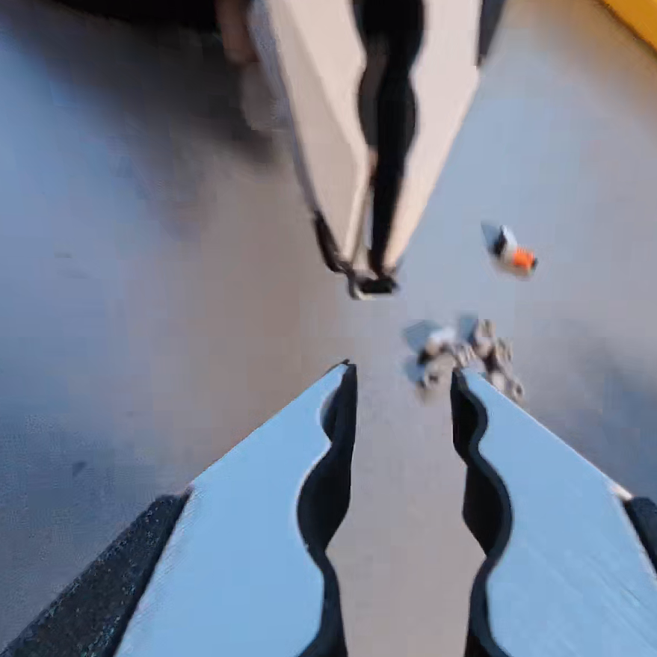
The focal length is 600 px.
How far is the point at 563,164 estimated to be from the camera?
30.8 cm

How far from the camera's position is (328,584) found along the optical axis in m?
0.08

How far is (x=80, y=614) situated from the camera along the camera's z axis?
0.07 meters

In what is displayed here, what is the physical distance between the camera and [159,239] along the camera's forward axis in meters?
0.23

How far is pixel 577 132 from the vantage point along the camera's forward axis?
1.063ft

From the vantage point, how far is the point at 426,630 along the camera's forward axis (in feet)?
0.56

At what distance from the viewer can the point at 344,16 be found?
0.17 metres

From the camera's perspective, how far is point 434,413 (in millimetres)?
212
